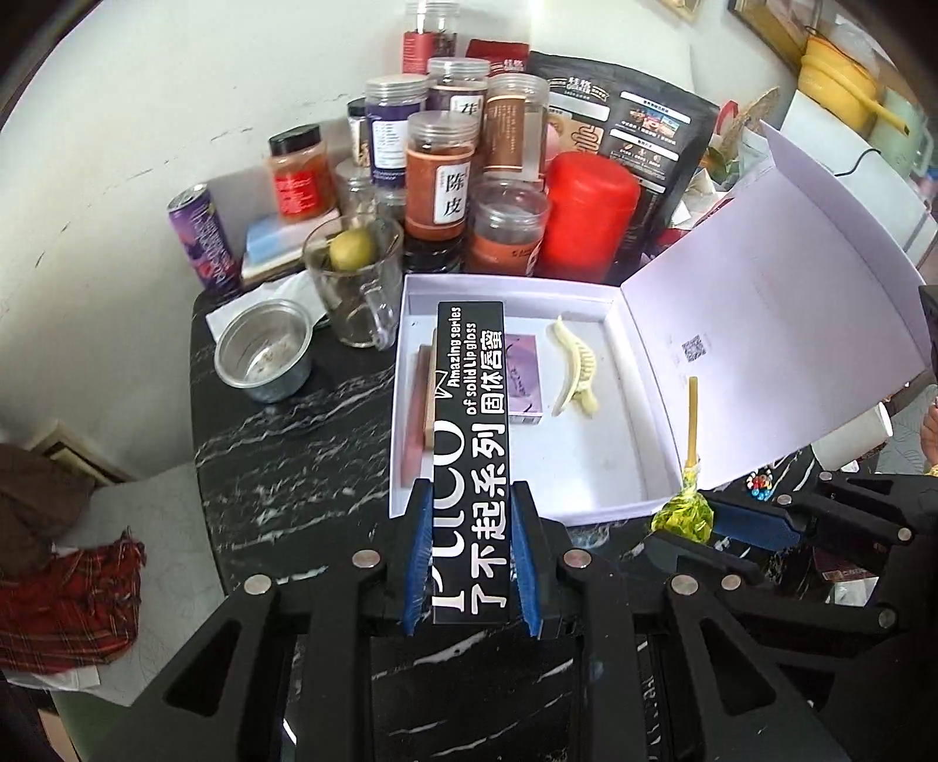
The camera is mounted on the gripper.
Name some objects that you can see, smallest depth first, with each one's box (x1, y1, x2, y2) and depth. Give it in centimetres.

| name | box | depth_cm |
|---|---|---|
| clear plastic jar | [365, 74, 428, 188] | 23.1 |
| clear plastic jar | [405, 111, 477, 241] | 24.0 |
| clear plastic jar | [482, 73, 549, 182] | 25.1 |
| purple soda can | [168, 183, 240, 292] | 26.8 |
| glass mug | [303, 214, 403, 350] | 28.4 |
| red plastic jar | [535, 152, 641, 283] | 29.9 |
| small purple box | [505, 334, 543, 424] | 30.6 |
| clear plastic jar | [465, 180, 549, 276] | 30.9 |
| clear plastic jar | [267, 124, 336, 222] | 31.4 |
| silver metal bowl | [215, 300, 313, 403] | 32.7 |
| yellow hair claw clip | [553, 317, 599, 417] | 33.6 |
| clear plastic jar | [335, 158, 375, 215] | 34.5 |

